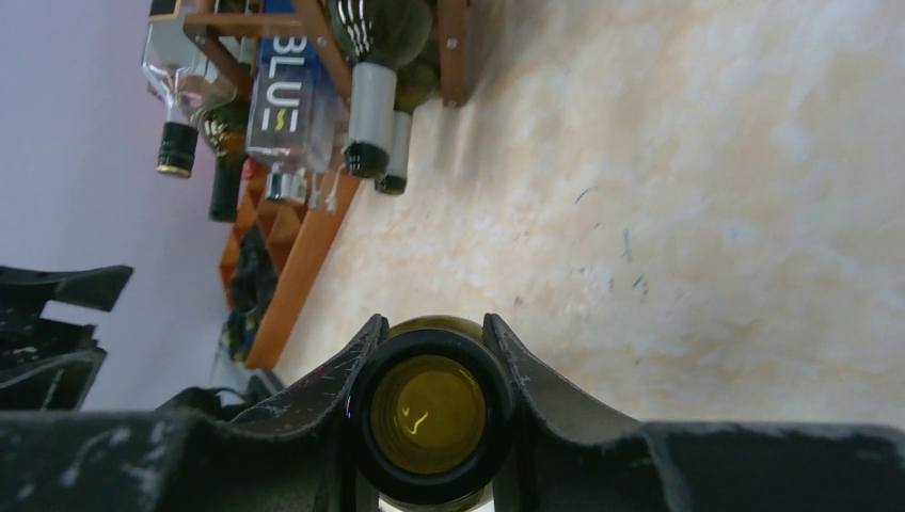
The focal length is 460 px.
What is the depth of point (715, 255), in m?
0.278
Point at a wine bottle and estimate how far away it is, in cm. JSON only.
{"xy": [193, 90], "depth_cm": 41.9}
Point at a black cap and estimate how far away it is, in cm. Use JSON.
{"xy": [180, 136], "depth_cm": 42.1}
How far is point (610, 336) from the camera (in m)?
0.321
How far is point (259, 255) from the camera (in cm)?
67.1
